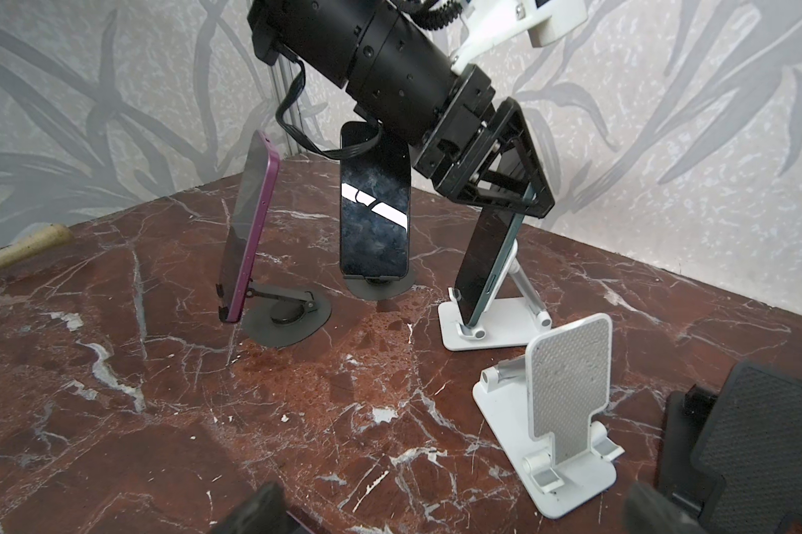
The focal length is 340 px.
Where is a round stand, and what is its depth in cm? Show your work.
Pixel: (367, 290)
Edge pixels: (350, 291), (414, 279)
Size in the image = sqrt((414 - 350)**2 + (291 - 279)**2) = 65 px
Physical size ~ 7.6 cm
Depth = focal length * physical size / size in the image = 340 * 7.6 / 65 = 39.8 cm
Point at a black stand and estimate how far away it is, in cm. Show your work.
Pixel: (287, 315)
Edge pixels: (283, 346), (288, 289)
Size in the image = sqrt((288 - 283)**2 + (346 - 289)**2) = 57 px
Physical size ~ 5.4 cm
Depth = focal length * physical size / size in the image = 340 * 5.4 / 57 = 32.2 cm
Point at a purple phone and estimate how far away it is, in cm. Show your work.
Pixel: (263, 160)
Edge pixels: (220, 319), (267, 138)
Size in the image = sqrt((267 - 220)**2 + (319 - 138)**2) = 187 px
Physical size ~ 15.1 cm
Depth = focal length * physical size / size in the image = 340 * 15.1 / 187 = 27.5 cm
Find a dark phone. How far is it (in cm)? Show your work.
Pixel: (374, 174)
Edge pixels: (340, 204), (409, 205)
Size in the image = sqrt((409 - 340)**2 + (205 - 204)**2) = 69 px
Physical size ~ 7.0 cm
Depth = focal length * physical size / size in the image = 340 * 7.0 / 69 = 34.5 cm
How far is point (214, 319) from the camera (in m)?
0.352
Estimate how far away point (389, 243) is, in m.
0.355
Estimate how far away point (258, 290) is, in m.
0.323
